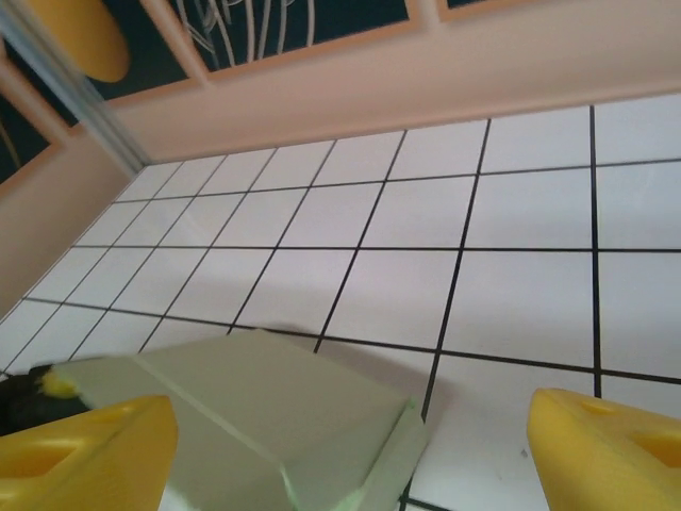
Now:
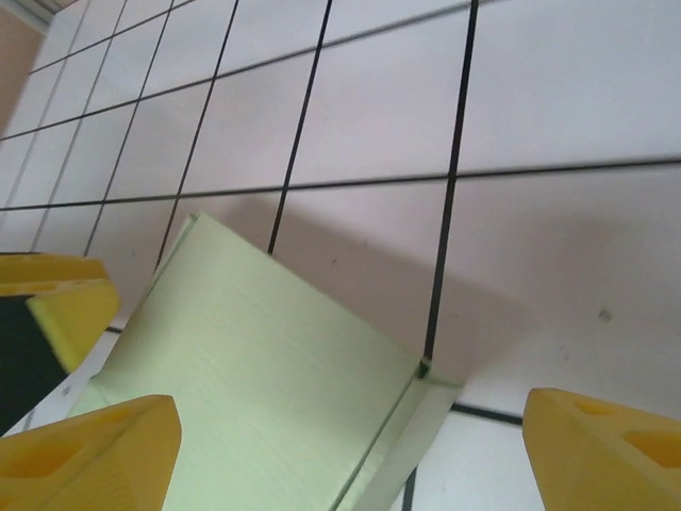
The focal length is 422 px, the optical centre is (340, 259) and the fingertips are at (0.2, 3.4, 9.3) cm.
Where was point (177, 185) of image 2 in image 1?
[233, 317]
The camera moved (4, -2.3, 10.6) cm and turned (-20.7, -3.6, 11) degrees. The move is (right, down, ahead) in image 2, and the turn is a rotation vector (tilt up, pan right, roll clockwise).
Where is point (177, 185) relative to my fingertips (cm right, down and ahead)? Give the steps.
In image 1: (233, 317)
Lens distortion: small
With the camera's turn undone = (233, 317) rotated by (20.7, 3.6, -11) degrees = (258, 181)
Shift in x = 258 - 177 = 81 px
Pixels from centre = 258 - 340 = -82 px
Depth = (focal length * move right - pixels from centre * move ahead) / shift = (422 * 4 - (-82) * 10.6) / 81 = (1688 - (-869.2)) / 81 = 2557.2 / 81 = 31.6 cm
Right of the camera = (x - centre x) * depth / focal length = (177 - 340) * 31.6 / 422 = -12.2 cm
Down from the camera = (y - centre y) * depth / focal length = (185 - 259) * 31.6 / 422 = -5.5 cm
Offset = (right, down, depth) - fingertips = (-12.2, -5.5, 31.6) - (0.2, 3.4, 9.3) = (-12.4, -8.9, 22.3) cm
Would closing now pinch that exact spot? no
